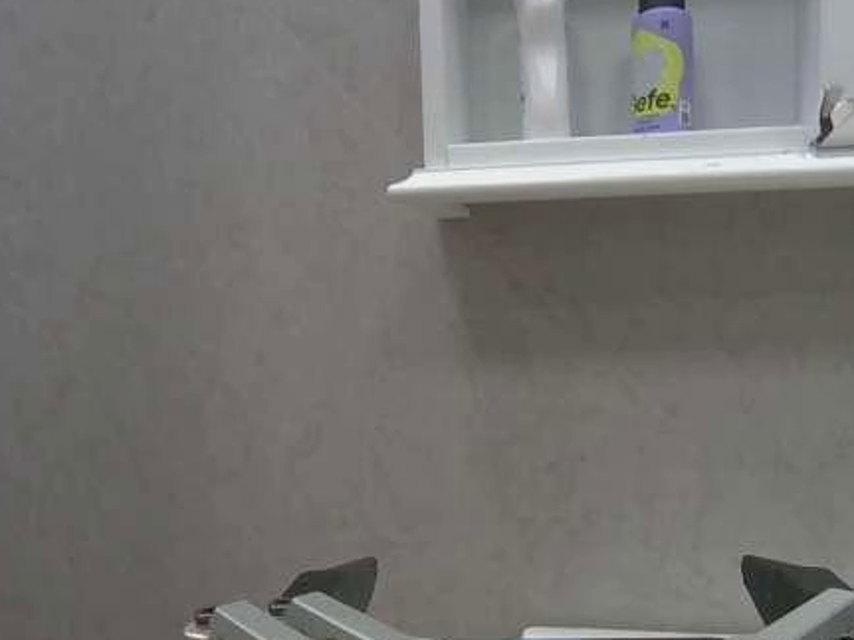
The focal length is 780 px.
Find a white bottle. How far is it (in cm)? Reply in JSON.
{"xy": [541, 44], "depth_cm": 55.3}
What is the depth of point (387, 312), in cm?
66.2
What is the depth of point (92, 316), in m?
0.697
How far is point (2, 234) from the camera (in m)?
0.698
